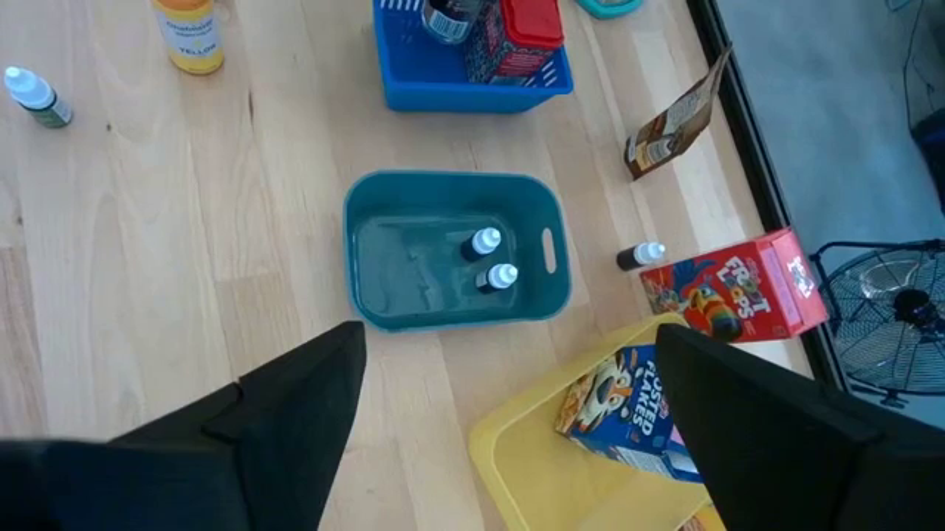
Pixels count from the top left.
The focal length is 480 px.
Vertical TCP aim correction toward the yellow tray located at (558, 487) (wrist cam) = down
the red carton located at (740, 289) left-right relation to gripper = right
the yellow tray located at (558, 487) lateral offset from the jaws (cm; use signs: + is right) = 6
fingertip move to the blue cereal carton located at (614, 419) (cm; positive means right and up and forward) = (8, -15, 16)
range to the tiny bottle located at (477, 248) from gripper tips (cm) = 25
sideways and up-down TCP shift to the blue basket located at (428, 87) (cm; count right and up as positive) = (-4, 5)
the yellow tray located at (558, 487) depth along approach from the gripper tips (cm) = 19
